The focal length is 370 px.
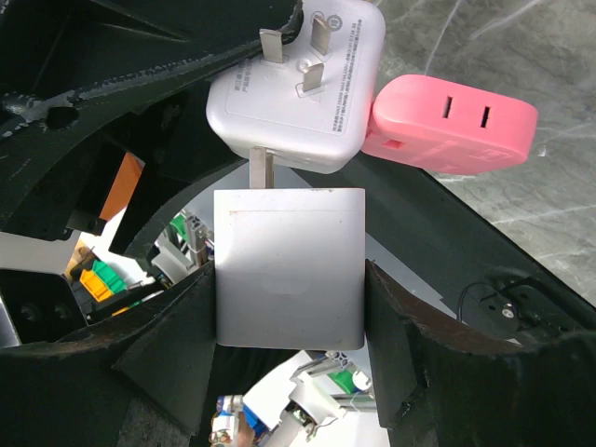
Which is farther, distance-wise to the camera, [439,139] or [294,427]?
[294,427]

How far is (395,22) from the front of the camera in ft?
0.775

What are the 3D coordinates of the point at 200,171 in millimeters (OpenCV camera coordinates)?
(-53, -25, 185)

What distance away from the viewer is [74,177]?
0.153 metres

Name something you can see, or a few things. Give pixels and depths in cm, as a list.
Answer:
- cube [303,84]: 12.1 cm
- pink plug [452,126]: 11.7 cm

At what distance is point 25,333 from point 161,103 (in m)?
0.122

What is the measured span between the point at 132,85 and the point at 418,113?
89mm

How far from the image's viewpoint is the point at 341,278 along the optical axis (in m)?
0.123

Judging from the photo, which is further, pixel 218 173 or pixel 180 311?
pixel 218 173

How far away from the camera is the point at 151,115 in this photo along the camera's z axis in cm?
18.9

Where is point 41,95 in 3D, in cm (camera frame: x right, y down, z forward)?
(-8.4, -4.0, 11.6)

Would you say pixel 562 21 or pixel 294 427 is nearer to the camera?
pixel 562 21

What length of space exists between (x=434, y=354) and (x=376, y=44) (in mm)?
103

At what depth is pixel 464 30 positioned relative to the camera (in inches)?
8.35

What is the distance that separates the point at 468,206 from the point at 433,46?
12.7cm

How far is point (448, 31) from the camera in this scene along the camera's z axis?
8.58 inches

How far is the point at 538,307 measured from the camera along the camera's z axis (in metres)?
0.301

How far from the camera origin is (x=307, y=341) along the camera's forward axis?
0.409 ft
